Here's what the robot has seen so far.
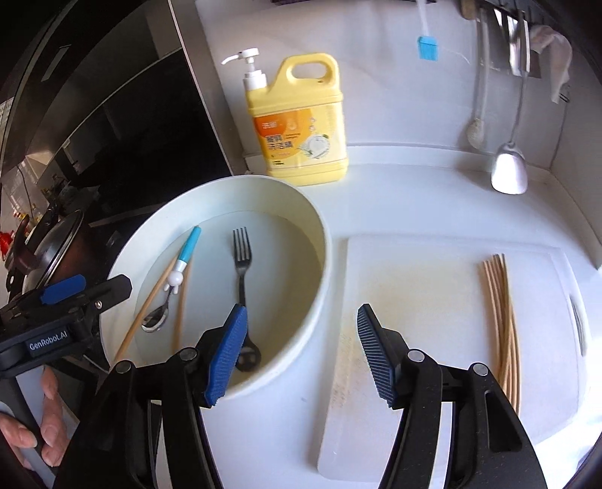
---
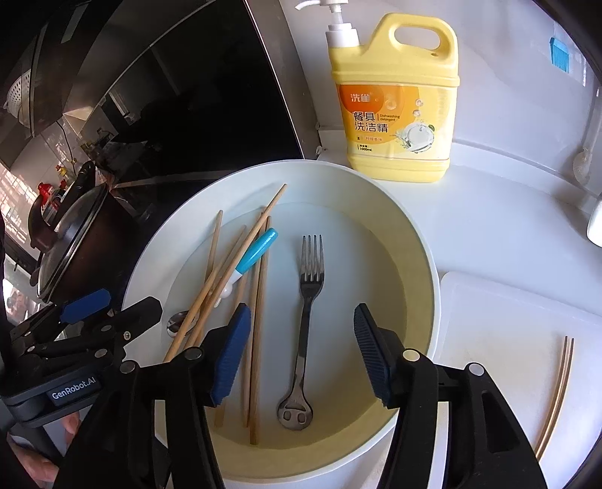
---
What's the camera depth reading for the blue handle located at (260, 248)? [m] approx. 0.220 meters
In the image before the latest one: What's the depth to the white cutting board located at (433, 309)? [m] approx. 0.206 meters
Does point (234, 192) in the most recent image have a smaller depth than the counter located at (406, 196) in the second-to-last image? yes
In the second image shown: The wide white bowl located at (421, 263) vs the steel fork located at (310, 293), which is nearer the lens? the wide white bowl
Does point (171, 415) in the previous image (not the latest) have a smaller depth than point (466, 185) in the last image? yes
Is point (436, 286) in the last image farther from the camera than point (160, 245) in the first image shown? no
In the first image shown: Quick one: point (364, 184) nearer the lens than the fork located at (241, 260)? no
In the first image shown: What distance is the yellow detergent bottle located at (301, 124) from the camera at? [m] approx. 0.291 meters
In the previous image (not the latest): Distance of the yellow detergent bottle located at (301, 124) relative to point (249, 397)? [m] approx. 0.343 meters
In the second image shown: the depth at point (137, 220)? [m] approx. 0.282 meters
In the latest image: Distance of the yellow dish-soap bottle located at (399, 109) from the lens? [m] approx. 0.189 meters
